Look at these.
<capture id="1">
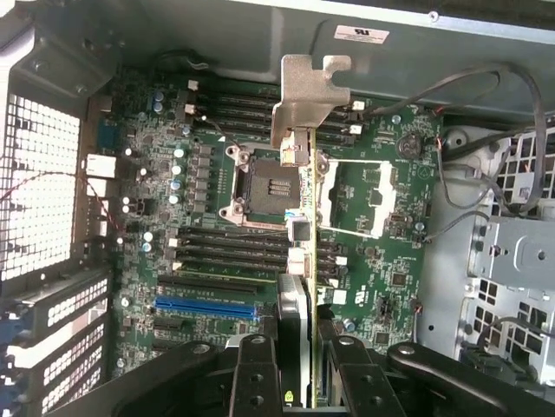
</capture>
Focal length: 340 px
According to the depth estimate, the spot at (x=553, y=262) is 0.241 m from the camera.
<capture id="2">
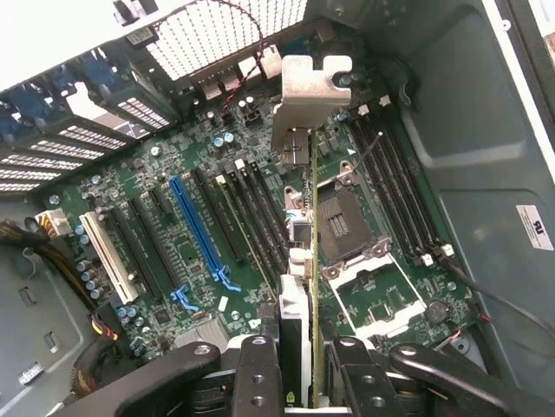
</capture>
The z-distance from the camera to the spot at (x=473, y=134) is 0.230 m.
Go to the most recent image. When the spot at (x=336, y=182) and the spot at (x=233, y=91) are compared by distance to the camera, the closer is the spot at (x=233, y=91).
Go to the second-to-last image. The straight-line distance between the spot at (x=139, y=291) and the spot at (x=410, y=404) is 0.275 m.
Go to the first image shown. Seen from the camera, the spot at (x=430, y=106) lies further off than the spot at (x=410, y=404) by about 0.210 m.
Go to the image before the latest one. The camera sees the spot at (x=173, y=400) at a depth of 0.089 m.
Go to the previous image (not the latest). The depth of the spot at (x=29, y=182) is 0.219 m.
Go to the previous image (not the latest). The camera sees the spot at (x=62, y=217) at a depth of 0.259 m.
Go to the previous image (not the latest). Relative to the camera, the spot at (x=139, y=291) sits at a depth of 0.315 m.
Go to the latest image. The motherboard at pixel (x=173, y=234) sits 0.308 m from the camera.
